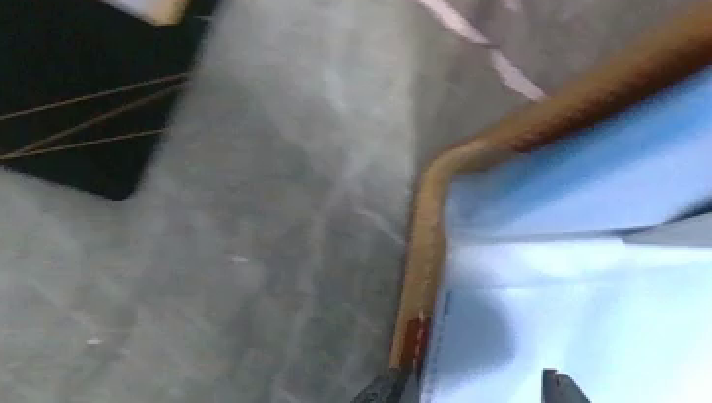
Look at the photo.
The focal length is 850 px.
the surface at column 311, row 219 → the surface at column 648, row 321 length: 3.0 inches.
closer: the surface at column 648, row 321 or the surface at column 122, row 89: The surface at column 122, row 89.
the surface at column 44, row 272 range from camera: 4.8 inches.
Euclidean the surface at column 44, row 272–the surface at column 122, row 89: 1.1 inches.
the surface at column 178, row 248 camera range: 5.1 inches.
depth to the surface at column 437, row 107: 5.5 inches.
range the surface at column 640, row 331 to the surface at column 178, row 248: 3.7 inches.
